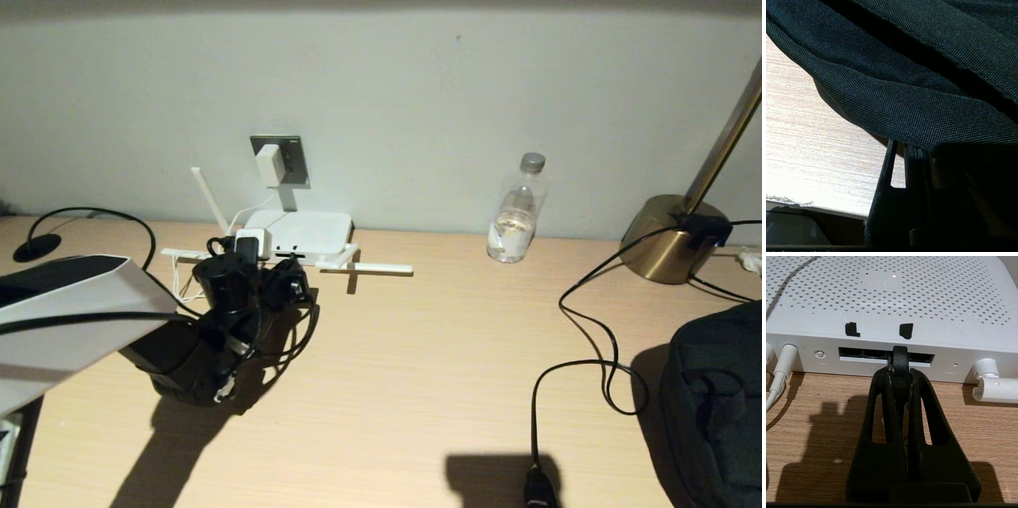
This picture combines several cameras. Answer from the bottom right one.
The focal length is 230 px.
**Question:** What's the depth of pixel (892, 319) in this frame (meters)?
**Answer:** Around 0.146 meters.

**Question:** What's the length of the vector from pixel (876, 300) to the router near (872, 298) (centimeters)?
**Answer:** Around 0.3 centimeters.

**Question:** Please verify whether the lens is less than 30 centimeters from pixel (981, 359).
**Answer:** Yes.

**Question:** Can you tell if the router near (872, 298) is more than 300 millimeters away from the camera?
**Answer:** No.

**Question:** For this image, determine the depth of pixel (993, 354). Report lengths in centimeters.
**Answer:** Around 14.6 centimeters.

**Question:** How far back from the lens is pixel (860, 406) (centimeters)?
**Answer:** Around 15.7 centimeters.

